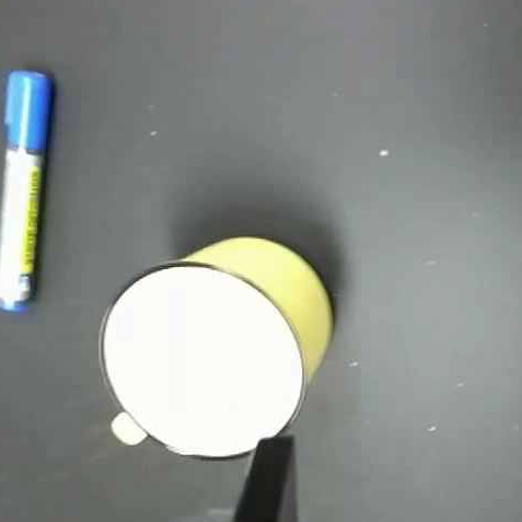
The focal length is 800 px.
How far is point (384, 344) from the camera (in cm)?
43.9
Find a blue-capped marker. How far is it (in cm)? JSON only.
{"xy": [27, 84], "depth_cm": 40.6}
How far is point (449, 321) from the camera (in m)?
0.428
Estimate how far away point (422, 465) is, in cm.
46.2
